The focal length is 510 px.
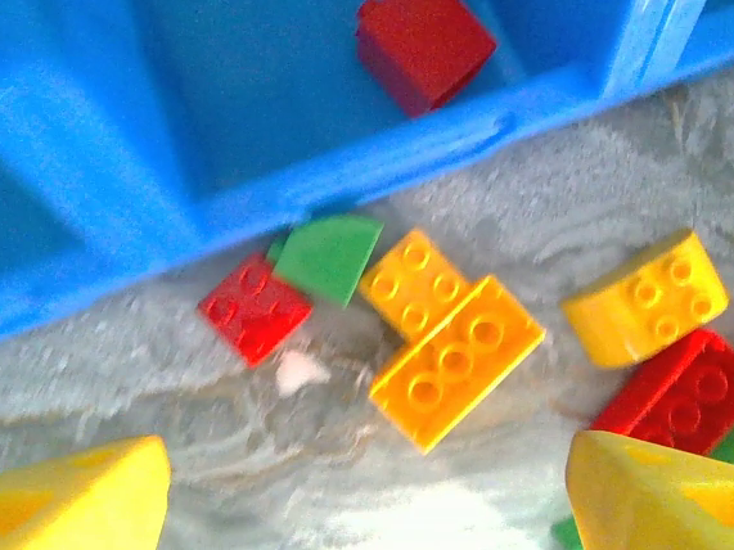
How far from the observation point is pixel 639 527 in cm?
7.1

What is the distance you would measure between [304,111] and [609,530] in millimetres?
174

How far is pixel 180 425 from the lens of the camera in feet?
0.677

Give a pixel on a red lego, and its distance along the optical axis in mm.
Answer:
[426,35], 174 mm

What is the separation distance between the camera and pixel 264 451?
0.684 feet

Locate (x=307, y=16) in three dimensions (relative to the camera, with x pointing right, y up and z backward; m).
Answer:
(-0.024, 0.104, -0.201)

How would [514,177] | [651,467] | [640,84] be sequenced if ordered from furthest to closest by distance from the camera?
[514,177], [640,84], [651,467]

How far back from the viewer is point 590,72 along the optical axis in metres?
0.152

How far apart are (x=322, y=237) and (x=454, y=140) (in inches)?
2.17

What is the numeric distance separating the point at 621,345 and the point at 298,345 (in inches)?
5.08

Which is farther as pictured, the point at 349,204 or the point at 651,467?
the point at 349,204

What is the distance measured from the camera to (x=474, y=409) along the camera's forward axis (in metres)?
0.213

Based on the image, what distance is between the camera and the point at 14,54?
91 millimetres

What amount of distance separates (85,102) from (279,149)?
10.4cm

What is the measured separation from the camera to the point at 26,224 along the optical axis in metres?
0.197

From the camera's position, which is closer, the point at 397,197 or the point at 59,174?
the point at 59,174

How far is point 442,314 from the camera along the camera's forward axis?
0.624ft

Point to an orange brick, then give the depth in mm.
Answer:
(455, 356), 193 mm

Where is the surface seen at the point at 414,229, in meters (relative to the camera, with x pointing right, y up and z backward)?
(0.018, 0.017, -0.191)
